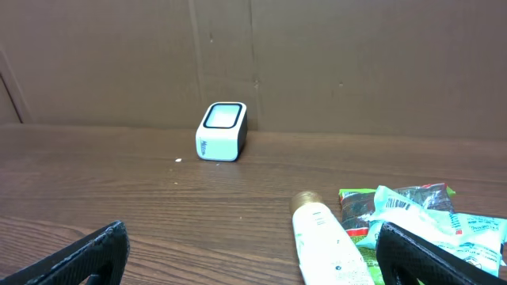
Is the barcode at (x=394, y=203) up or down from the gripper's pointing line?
down
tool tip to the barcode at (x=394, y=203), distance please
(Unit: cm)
~24.4 centimeters
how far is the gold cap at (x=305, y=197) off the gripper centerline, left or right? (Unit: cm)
right: 6.9 centimeters
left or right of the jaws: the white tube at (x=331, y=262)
right
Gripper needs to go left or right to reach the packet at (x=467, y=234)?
right
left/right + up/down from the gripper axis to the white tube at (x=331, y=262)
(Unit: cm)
right: 7.9 centimeters, down: 14.4 centimeters
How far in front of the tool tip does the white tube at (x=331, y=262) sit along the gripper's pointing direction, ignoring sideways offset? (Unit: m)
~0.110 meters
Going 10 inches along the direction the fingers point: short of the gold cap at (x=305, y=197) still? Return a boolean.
false
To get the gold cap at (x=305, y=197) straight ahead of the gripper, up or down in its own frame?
down
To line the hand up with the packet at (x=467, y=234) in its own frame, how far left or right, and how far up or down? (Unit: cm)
right: 19.4 centimeters, down: 10.0 centimeters
